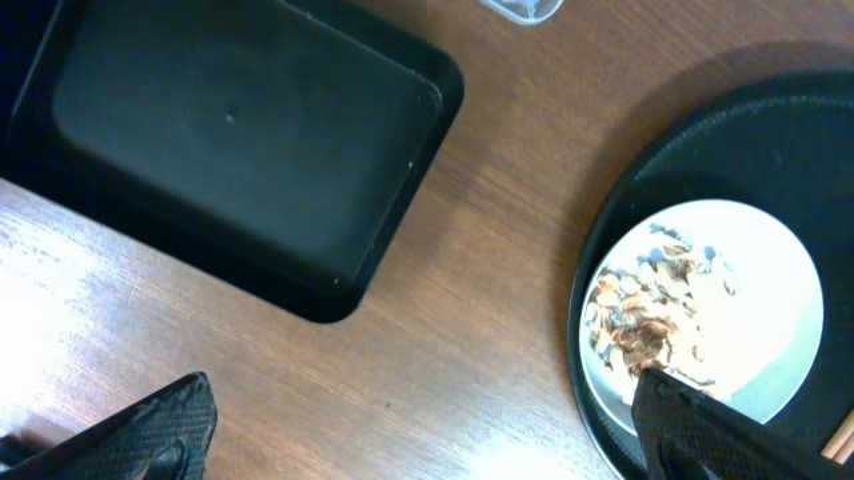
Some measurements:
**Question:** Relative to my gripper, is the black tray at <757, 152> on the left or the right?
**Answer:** right

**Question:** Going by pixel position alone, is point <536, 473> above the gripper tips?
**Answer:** no

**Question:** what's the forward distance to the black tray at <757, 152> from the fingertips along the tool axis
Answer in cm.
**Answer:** 25.2

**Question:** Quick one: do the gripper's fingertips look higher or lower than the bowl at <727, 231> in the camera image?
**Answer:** lower

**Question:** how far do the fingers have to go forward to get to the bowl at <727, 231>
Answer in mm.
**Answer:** 223

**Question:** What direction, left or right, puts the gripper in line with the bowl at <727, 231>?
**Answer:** right

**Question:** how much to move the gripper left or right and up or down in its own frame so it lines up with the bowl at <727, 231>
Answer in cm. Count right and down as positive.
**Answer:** [22.6, 6.3]

